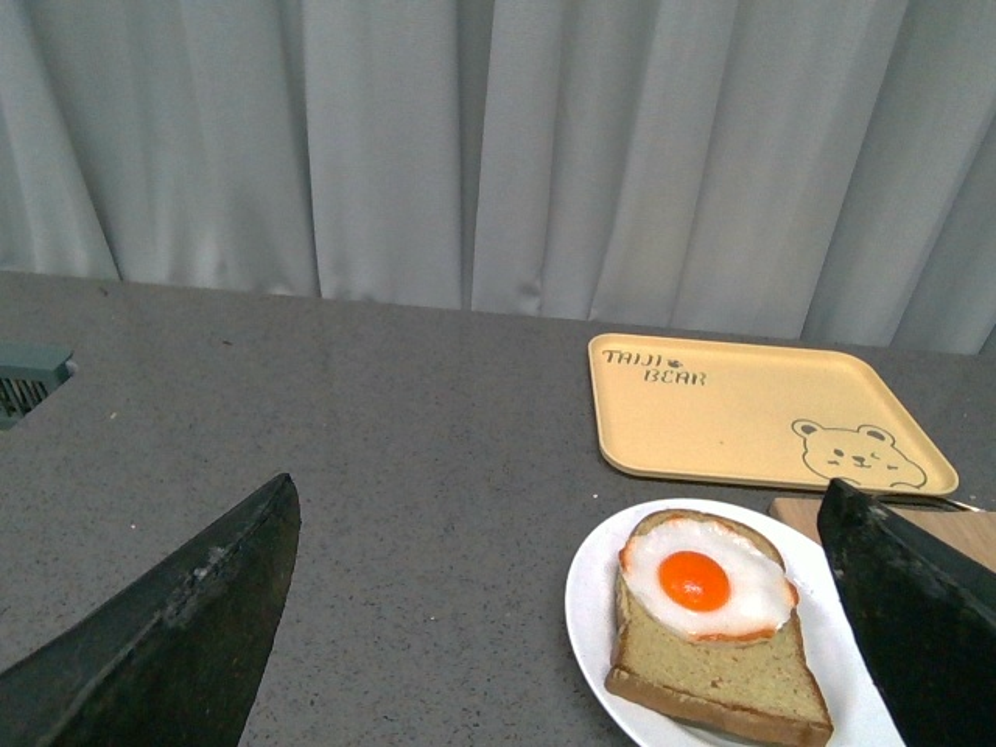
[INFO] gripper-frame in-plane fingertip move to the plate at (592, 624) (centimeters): 4.6 to the right, 23.9 down
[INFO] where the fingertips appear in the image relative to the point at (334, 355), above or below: below
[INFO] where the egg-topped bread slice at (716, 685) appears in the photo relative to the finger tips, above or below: below
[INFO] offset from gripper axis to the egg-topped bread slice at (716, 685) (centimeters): 10.4 to the right, 22.9 down
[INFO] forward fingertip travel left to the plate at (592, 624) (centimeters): 16.6
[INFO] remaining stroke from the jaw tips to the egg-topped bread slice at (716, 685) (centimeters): 12.0
